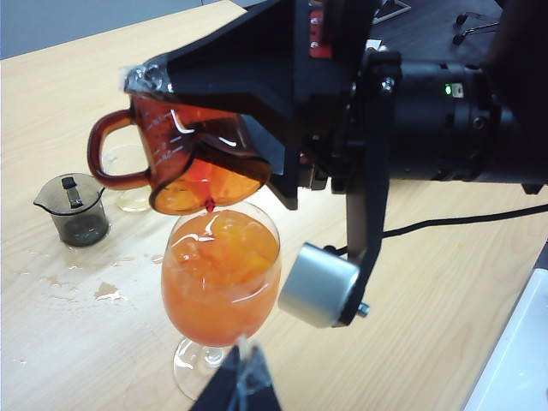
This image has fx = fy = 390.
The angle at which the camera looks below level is 49 degrees.
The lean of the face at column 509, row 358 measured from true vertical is 89 degrees.
